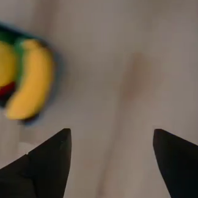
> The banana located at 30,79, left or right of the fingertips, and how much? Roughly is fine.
left by 0.08 m
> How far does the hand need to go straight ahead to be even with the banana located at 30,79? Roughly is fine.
0.11 m
